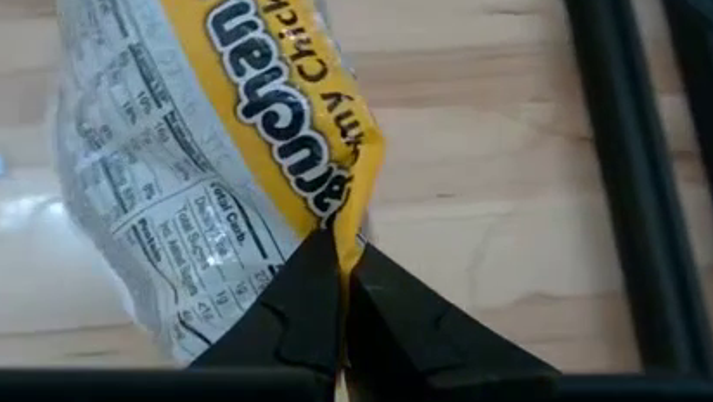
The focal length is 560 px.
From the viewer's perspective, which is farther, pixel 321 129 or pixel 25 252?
pixel 25 252

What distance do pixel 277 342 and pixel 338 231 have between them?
0.120 ft

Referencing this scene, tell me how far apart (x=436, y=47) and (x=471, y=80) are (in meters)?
0.02

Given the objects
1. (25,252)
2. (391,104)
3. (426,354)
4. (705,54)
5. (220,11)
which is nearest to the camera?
(426,354)

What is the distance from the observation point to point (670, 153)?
0.27 metres

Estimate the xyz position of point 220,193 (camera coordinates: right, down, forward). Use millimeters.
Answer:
(-26, -1, 105)

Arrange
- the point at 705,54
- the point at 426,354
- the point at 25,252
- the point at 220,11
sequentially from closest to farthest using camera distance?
the point at 426,354, the point at 220,11, the point at 25,252, the point at 705,54

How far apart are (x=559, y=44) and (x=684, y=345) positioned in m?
0.14

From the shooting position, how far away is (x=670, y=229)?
26.1 cm

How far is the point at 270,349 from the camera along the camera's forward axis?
6.2 centimetres

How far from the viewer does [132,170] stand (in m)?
0.11

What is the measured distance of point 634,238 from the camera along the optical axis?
0.26 meters

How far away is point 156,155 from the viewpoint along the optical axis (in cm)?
10.5

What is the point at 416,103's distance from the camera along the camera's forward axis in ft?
0.82

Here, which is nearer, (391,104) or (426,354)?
(426,354)

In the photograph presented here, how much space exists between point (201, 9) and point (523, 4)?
0.22m

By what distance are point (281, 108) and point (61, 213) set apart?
0.473 ft

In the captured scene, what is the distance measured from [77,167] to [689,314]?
0.821 feet

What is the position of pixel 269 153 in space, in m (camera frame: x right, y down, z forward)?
(-0.016, -0.009, 0.101)

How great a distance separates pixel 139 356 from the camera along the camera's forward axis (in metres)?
0.20

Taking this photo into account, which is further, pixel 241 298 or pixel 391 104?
pixel 391 104

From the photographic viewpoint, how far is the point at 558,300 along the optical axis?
25.6 cm

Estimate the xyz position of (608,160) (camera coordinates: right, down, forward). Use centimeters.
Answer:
(11.3, -1.9, 26.9)
